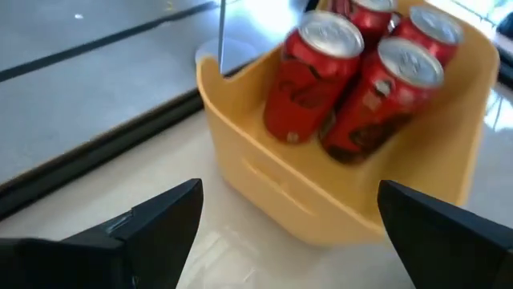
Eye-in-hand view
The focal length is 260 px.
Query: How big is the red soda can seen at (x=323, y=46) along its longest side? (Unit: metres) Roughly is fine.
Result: 0.13 metres
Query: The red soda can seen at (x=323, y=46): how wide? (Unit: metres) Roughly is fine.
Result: 0.06 metres
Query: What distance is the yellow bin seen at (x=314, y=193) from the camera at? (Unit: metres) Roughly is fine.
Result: 0.14 metres
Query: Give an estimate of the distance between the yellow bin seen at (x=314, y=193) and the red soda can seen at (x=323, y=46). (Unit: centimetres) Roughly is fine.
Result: 11 centimetres
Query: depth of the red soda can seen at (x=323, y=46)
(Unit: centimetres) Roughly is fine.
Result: 19 centimetres
